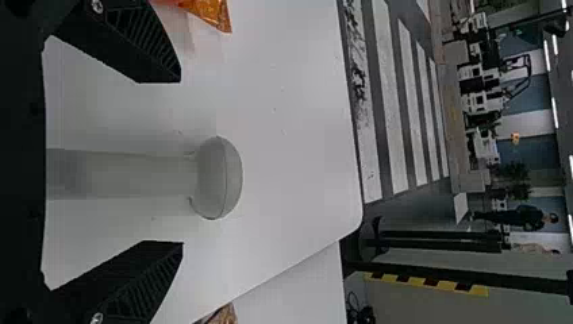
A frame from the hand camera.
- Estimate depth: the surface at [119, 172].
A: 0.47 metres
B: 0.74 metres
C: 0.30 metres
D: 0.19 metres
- D
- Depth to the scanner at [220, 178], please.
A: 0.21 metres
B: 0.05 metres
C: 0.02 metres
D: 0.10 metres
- A
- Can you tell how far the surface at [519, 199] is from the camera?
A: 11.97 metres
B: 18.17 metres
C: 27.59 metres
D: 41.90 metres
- A
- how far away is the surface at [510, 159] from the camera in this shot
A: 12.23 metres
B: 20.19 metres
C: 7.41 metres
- A
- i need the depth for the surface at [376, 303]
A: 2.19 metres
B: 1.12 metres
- A
